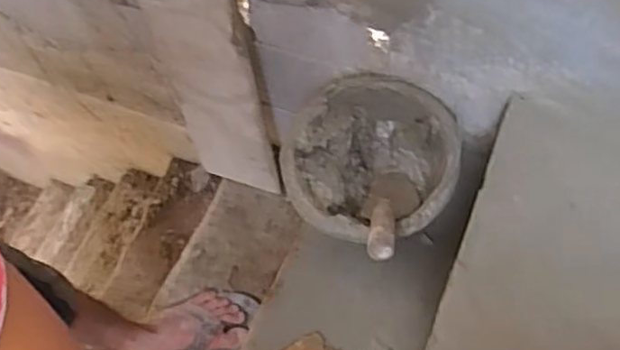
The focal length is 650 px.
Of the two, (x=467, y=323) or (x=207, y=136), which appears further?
(x=207, y=136)

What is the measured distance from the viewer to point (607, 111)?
2.581ft

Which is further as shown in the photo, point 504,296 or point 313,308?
point 313,308

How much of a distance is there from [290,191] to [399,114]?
0.21 meters

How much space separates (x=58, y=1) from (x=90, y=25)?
0.229 ft

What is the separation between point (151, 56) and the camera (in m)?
1.28

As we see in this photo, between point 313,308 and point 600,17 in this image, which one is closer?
point 600,17

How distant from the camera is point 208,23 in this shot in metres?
1.00

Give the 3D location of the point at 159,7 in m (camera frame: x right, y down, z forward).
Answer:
(-0.239, -0.267, 1.053)

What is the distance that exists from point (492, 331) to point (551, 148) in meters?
0.26

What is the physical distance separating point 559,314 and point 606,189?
0.575 feet

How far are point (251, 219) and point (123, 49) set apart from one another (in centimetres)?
42.4

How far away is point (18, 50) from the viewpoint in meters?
1.52

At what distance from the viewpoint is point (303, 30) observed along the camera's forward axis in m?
0.98

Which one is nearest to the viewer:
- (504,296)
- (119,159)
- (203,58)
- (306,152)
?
(504,296)

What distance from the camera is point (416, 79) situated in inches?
37.35

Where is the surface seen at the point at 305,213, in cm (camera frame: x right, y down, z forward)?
(-0.6, 5.3, 90.8)

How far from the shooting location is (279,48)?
105.6 cm

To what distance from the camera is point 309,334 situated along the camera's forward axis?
1.00 m

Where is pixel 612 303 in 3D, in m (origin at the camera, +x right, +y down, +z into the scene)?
(0.356, 0.152, 0.737)

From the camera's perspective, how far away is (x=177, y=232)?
165.2 cm

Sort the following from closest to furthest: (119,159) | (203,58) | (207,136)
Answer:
(203,58), (207,136), (119,159)

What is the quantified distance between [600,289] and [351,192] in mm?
384
